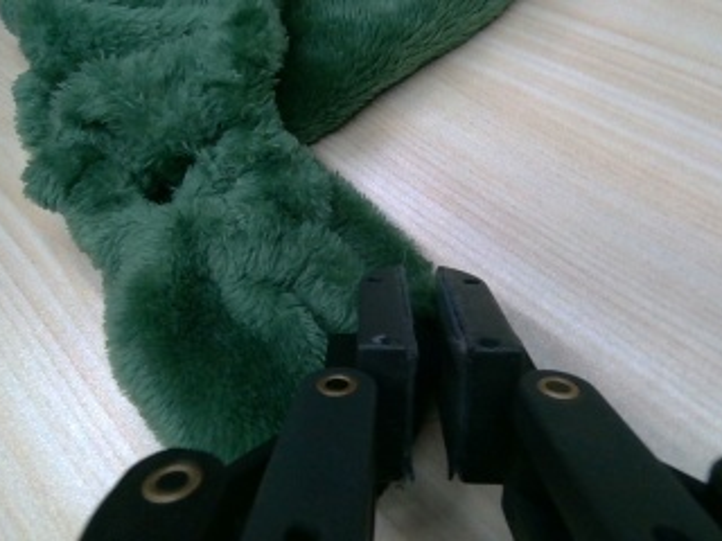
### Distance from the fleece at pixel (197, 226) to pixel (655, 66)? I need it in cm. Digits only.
13.5

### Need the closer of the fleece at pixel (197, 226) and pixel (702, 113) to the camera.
fleece at pixel (197, 226)

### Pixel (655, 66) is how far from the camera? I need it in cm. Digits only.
14.0

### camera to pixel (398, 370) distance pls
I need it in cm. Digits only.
7.1

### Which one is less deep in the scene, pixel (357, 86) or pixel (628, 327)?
pixel (628, 327)

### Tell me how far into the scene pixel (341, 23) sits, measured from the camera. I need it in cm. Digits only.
14.2

